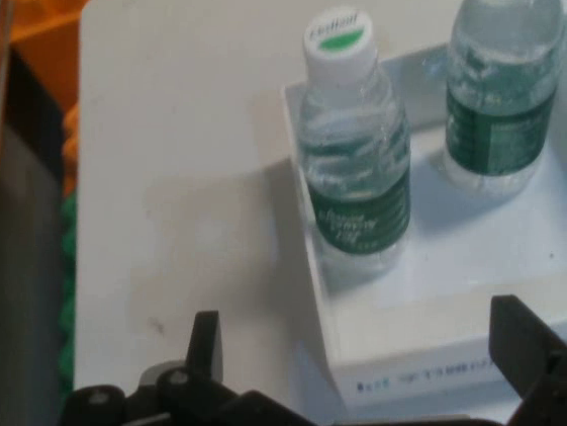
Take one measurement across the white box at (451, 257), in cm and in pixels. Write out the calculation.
Physical span: about 21.4 cm
Endpoints: (417, 52), (473, 385)
Span in the image = sqrt((473 - 417)^2 + (385 - 52)^2) = 338 px
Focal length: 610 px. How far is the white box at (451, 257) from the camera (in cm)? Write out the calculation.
Depth = focal length * physical span / span in the image = 610 * 21.4 / 338 = 38.6 cm
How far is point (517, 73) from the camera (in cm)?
32.1
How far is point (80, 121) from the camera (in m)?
0.56
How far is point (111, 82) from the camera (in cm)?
57.2
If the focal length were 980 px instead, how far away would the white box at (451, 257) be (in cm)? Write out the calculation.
Depth = focal length * physical span / span in the image = 980 * 21.4 / 338 = 62.0 cm
